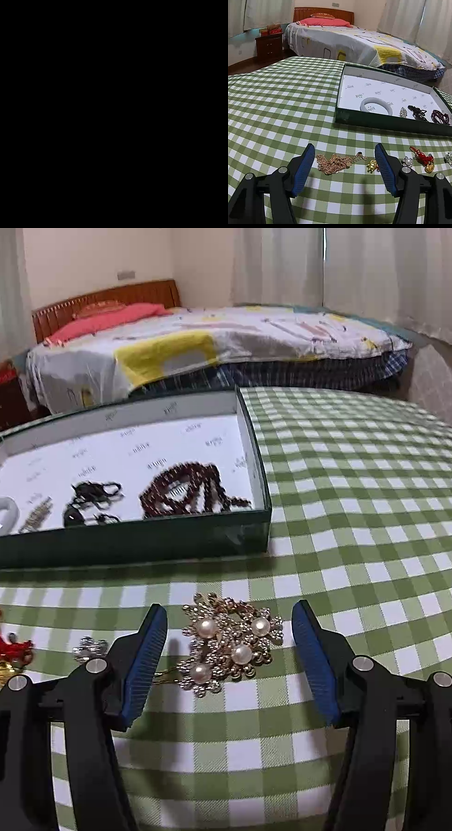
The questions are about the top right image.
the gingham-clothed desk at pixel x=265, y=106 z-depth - 22cm
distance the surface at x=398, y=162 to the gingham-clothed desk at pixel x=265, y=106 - 25cm
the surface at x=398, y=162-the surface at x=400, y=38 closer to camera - the surface at x=398, y=162
